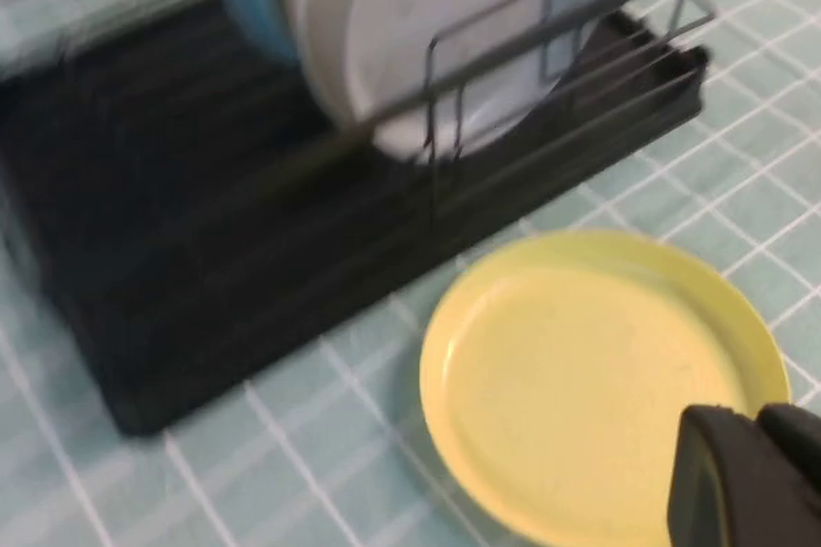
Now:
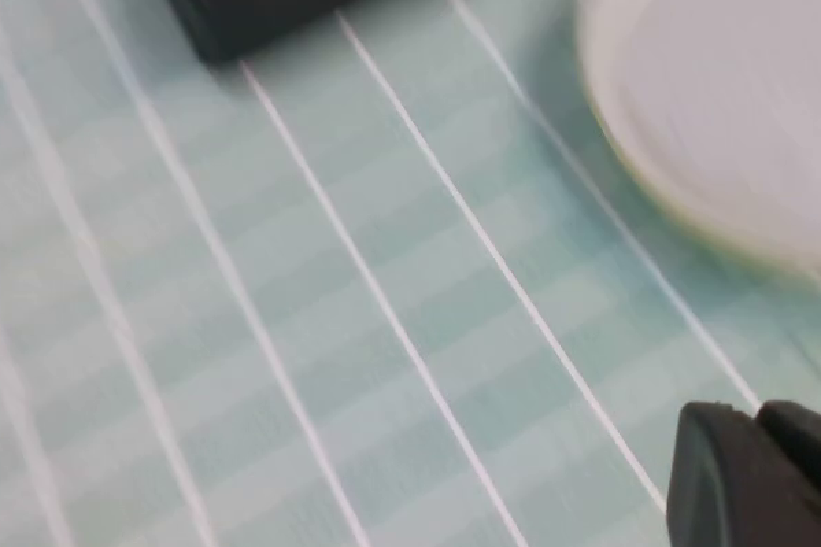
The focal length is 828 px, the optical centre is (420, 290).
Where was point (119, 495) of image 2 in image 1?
out of view
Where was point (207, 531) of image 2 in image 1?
out of view
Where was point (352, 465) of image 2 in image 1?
out of view
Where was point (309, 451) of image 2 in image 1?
out of view
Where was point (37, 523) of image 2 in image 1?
out of view
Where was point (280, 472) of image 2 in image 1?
out of view
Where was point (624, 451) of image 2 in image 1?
out of view
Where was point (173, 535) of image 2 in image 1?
out of view
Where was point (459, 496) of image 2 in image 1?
out of view
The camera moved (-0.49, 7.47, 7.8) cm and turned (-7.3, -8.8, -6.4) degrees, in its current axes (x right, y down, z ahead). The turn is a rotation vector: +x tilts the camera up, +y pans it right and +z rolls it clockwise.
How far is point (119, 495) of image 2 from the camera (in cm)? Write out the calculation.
Match in image 1: out of view, so can't triangulate
Estimated depth ≈ 33.4 cm
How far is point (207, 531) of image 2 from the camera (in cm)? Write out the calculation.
Match in image 1: out of view, so can't triangulate
Estimated depth ≈ 32.0 cm
